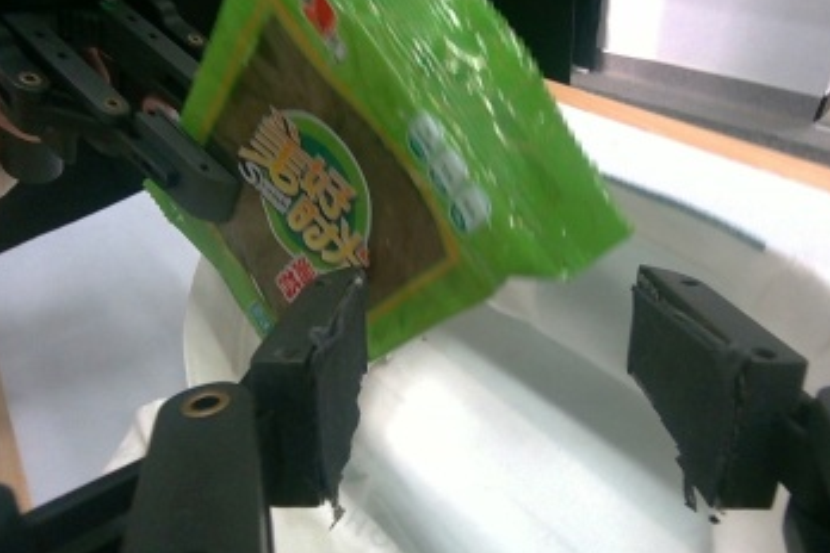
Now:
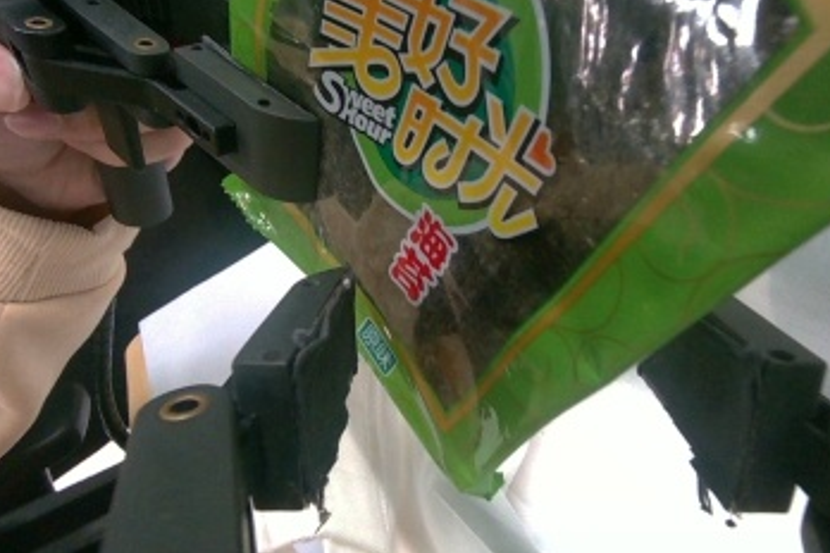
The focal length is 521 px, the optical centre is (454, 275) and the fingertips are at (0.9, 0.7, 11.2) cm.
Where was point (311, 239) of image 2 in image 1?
[221, 244]
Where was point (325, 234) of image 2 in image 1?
[233, 245]
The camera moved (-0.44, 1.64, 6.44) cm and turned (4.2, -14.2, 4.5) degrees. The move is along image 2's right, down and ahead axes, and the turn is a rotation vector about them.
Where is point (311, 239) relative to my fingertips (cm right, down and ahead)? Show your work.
Same point in image 1: (221, 244)
Lens distortion: small
Without the rotation = (221, 244) rotated by (-4.2, 14.2, -4.5) degrees = (363, 295)
Parallax in y = 295 - 239 = 56 px
Pixels from centre = 295 - 275 = 20 px
Depth = (focal length · move down - pixels from centre · move ahead) / parallax = (521 · 1.64 - 20 · 6.44) / 56 = (854.44 - 128.8) / 56 = 725.64 / 56 = 13.0 cm
Right of the camera = (x - centre x) · depth / focal length = (311 - 454) · 13.0 / 521 = -3.6 cm
Down from the camera = (y - centre y) · depth / focal length = (239 - 275) · 13.0 / 521 = -0.9 cm
Offset = (right, down, depth) - fingertips = (-3.6, -0.9, 13.0) - (0.9, 0.7, 11.2) = (-4.5, -1.6, 1.8) cm
Would closing now pinch that exact spot? no
